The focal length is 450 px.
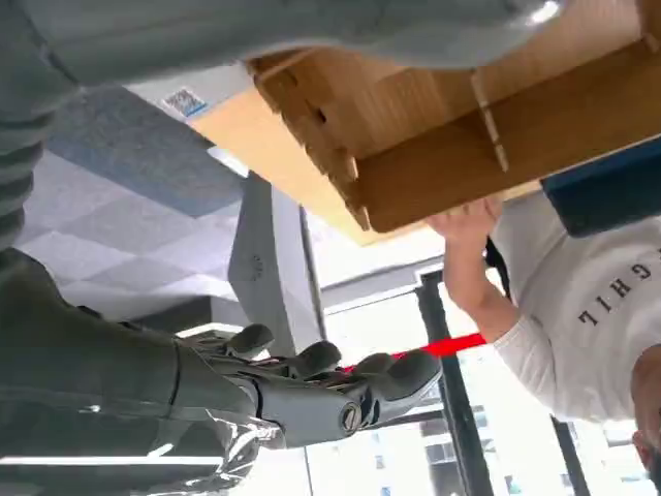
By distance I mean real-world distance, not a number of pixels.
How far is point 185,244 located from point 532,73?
228.9 centimetres

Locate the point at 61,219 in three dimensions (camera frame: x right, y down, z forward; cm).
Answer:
(-116.3, -12.2, 189.4)

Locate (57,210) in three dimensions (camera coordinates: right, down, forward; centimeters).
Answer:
(-113.5, -15.6, 182.0)

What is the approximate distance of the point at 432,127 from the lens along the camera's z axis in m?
0.318

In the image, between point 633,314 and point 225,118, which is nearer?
point 225,118

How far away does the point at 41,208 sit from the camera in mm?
1786

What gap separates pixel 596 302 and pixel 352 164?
61.7cm

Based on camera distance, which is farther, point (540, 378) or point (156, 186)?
point (156, 186)

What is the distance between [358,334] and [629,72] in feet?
12.234

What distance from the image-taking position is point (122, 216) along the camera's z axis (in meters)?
1.978

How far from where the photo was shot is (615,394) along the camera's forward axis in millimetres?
720

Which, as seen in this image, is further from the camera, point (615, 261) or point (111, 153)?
point (111, 153)

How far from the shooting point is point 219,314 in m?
3.151

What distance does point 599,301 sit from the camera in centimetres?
75.2

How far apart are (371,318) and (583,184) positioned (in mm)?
3420

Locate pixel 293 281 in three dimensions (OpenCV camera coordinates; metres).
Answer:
(-0.122, 0.111, 1.479)

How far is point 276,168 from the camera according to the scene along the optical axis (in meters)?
0.476

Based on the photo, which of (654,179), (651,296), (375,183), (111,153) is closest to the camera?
(375,183)

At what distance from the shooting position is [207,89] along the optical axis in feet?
1.014

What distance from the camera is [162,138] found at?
1.561m

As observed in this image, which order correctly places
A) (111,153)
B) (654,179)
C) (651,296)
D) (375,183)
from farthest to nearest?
(111,153) > (651,296) > (654,179) > (375,183)

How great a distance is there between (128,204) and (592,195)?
1820 millimetres

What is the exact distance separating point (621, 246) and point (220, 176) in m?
1.488
